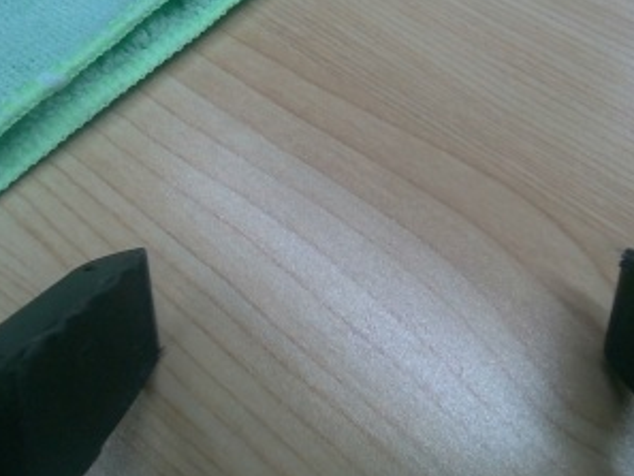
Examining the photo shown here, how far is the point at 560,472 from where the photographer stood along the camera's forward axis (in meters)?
0.085

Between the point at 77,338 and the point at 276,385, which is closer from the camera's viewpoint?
the point at 77,338

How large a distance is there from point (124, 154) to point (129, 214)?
0.70 inches

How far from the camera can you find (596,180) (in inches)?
4.38

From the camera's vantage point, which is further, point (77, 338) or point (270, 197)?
point (270, 197)

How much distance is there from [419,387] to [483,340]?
0.017m

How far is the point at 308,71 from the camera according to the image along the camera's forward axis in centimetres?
13.0

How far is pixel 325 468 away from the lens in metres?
0.087

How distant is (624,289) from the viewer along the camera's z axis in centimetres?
7.9

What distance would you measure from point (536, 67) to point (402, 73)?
0.125ft

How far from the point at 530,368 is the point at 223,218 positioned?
75 mm

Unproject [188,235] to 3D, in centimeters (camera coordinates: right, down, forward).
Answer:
(-3.0, 0.0, 10.9)

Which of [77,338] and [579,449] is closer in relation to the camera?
[77,338]

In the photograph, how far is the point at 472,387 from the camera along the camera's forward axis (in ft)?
0.302

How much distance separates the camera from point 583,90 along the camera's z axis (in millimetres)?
123

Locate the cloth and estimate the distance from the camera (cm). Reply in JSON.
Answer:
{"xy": [3, 80], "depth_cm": 13.0}

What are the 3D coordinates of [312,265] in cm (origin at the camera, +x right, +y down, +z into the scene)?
(-0.1, 0.6, 10.5)

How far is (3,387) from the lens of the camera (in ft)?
0.173
